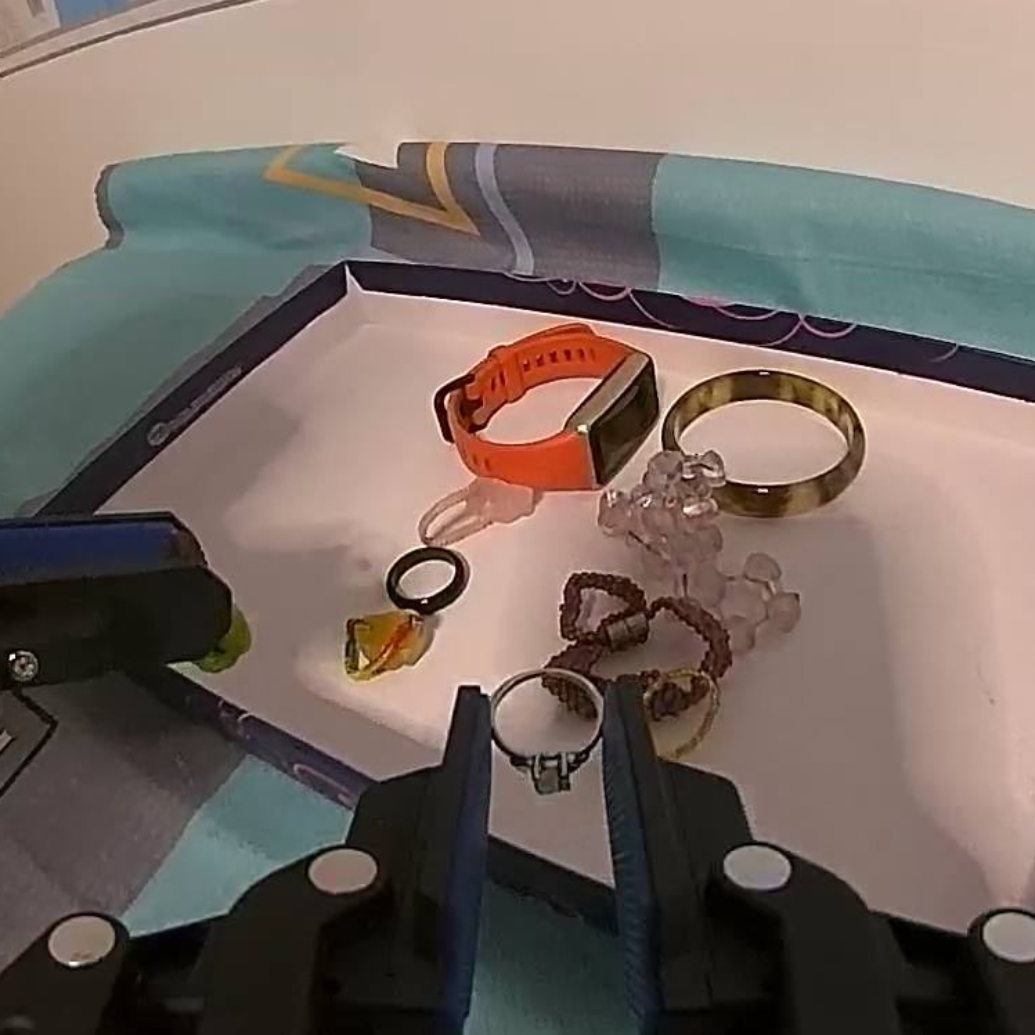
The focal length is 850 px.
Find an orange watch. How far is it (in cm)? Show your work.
Location: (601, 435)
Edges: (471, 472), (640, 352)
Apparent size = sqrt((640 - 471)^2 + (472 - 352)^2) = 207 px
Physical size: about 6.4 cm
Distance from the camera = focal length * physical size / apparent size = 850 * 6.4 / 207 = 26.3 cm
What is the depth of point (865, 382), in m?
0.253
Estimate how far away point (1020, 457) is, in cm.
23.3
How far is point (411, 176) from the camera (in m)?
0.400
